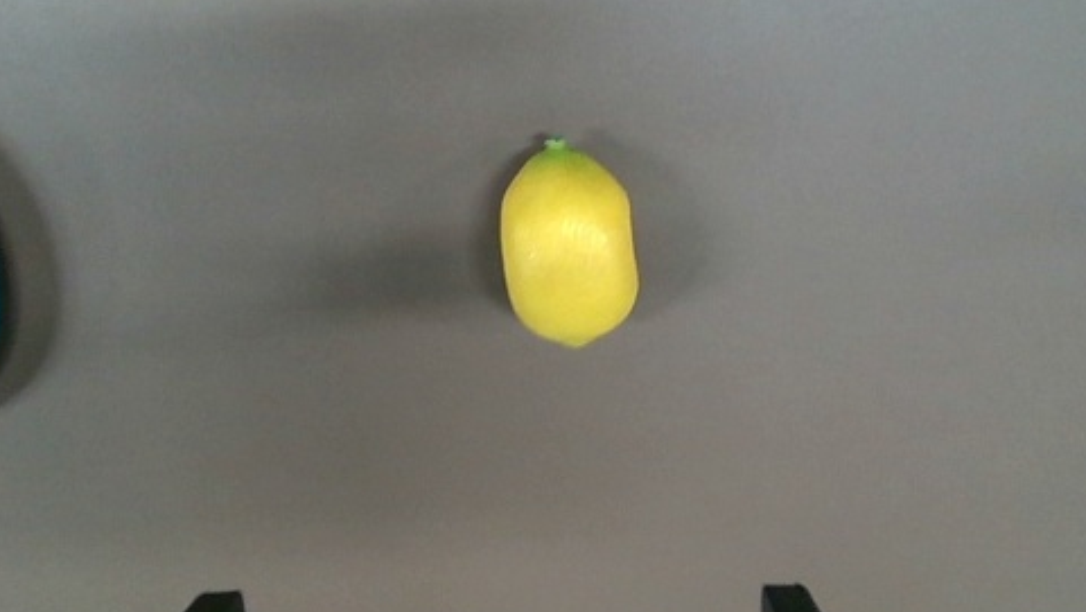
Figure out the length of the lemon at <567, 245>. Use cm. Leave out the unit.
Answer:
9.1
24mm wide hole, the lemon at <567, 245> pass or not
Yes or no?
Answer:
No
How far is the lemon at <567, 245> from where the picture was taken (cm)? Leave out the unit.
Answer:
36.0
